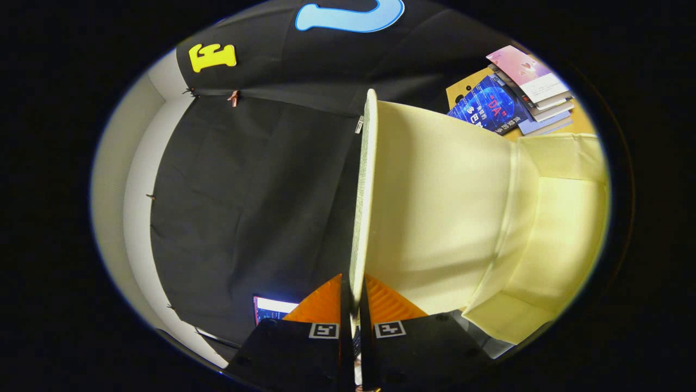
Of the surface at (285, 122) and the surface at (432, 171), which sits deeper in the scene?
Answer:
the surface at (285, 122)
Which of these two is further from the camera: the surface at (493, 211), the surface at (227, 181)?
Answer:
the surface at (227, 181)
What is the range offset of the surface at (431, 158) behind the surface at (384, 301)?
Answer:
5.6 centimetres
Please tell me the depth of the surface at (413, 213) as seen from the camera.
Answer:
15.9 centimetres
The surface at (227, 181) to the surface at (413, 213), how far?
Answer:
82.8 centimetres
